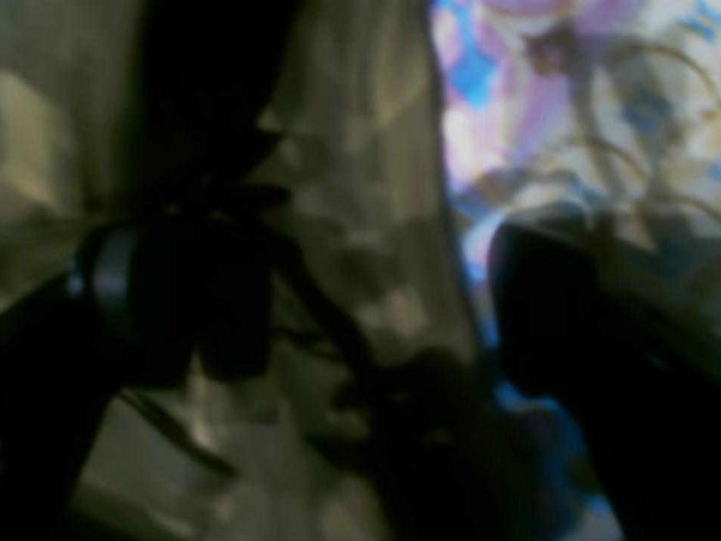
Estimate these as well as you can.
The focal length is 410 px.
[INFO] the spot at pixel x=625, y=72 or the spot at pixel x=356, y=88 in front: The spot at pixel x=356, y=88
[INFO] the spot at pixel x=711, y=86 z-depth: 0.13 m
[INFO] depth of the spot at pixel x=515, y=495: 0.11 m
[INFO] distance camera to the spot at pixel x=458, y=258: 0.11 m
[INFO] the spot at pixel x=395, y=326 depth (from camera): 0.11 m
